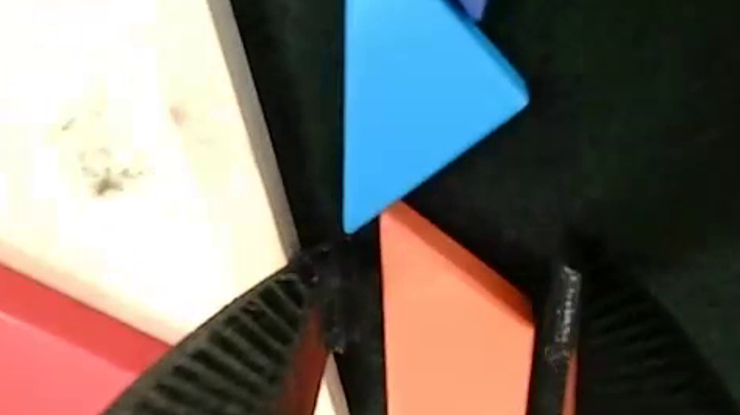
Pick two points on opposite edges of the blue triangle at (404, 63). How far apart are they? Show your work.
True size ≈ 2.2 cm
Edge pixels: (344, 63), (510, 65)
Apparent size = sqrt((510 - 344)^2 + (65 - 63)^2) = 166 px
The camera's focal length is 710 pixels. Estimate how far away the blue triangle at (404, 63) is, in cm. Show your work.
Depth = focal length * true size / apparent size = 710 * 2.2 / 166 = 9.4 cm
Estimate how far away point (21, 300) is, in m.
0.119
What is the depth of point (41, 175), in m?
0.111
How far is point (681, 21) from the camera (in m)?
0.097
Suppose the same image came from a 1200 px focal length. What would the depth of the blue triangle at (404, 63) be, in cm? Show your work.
Depth = focal length * true size / apparent size = 1200 * 2.2 / 166 = 15.9 cm
